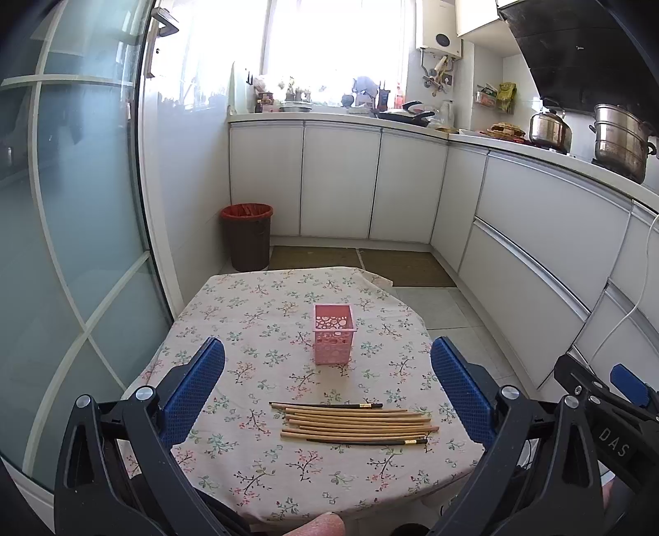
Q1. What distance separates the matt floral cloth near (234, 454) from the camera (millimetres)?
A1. I'd say 295 millimetres.

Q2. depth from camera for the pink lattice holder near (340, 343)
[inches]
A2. It's roughly 17.8 inches from the lens.

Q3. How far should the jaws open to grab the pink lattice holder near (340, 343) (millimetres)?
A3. I'd say 69 millimetres.

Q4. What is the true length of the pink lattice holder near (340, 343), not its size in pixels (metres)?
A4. Around 0.120 metres long.

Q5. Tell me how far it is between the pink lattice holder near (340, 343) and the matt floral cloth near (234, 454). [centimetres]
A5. Approximately 27.4 centimetres.

